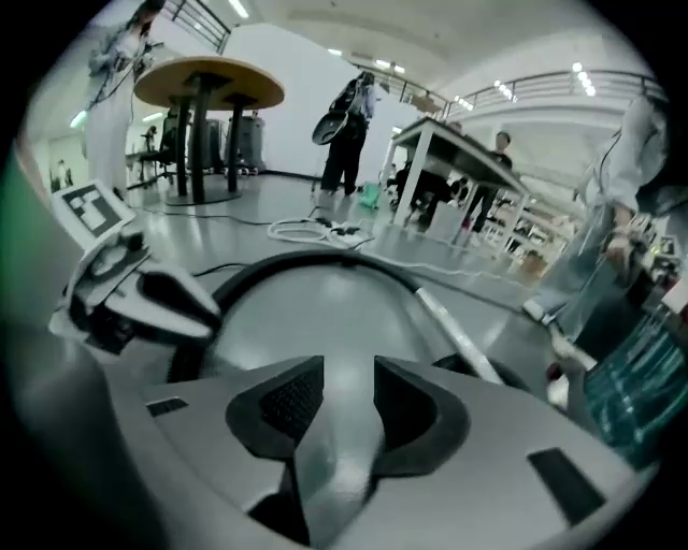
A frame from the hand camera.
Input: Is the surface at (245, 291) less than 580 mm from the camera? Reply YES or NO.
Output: YES
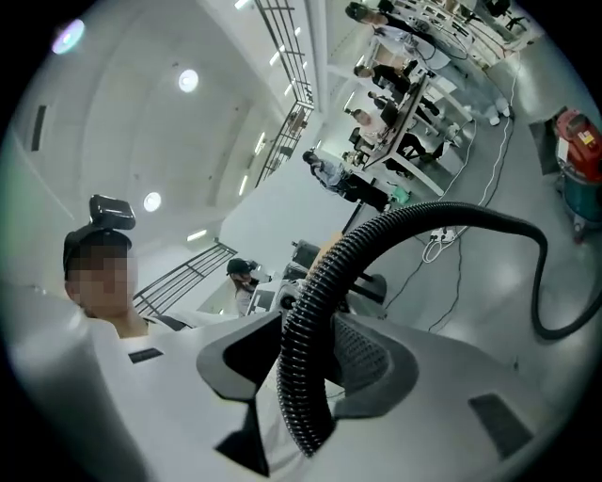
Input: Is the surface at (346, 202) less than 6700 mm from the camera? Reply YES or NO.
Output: YES
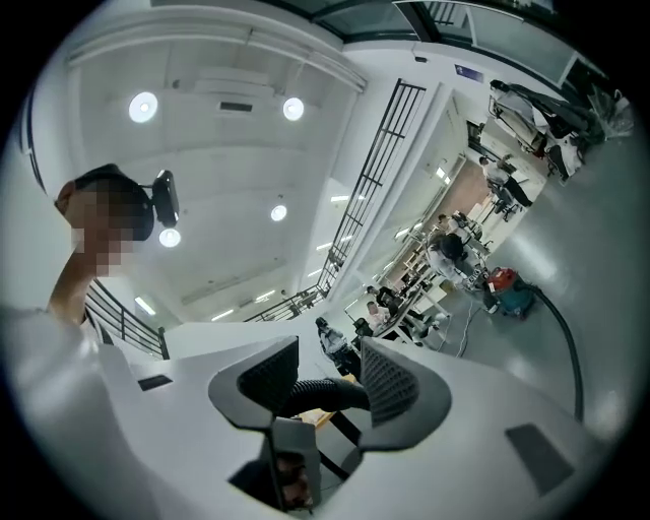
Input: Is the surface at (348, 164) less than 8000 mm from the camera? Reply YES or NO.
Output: YES
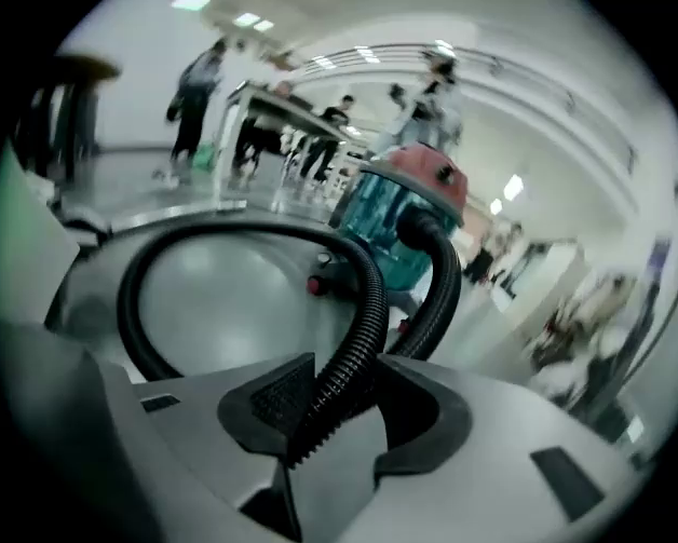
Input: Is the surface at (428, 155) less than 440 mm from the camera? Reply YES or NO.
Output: YES
